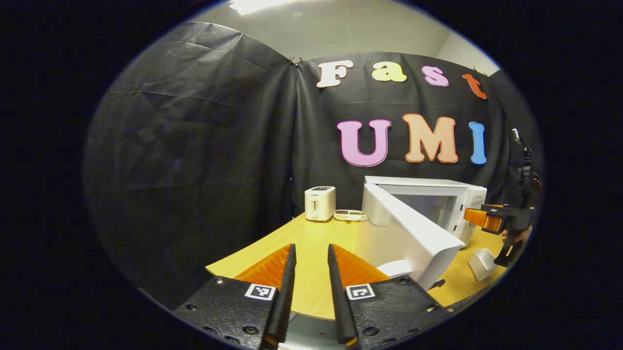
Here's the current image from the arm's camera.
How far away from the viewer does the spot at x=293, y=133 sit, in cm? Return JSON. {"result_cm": 97.1}
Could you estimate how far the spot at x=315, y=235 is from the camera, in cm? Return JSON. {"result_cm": 57.2}
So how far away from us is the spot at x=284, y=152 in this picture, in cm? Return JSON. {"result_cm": 90.5}
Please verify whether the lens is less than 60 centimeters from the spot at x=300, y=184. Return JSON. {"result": false}
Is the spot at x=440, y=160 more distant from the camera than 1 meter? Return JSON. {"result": false}
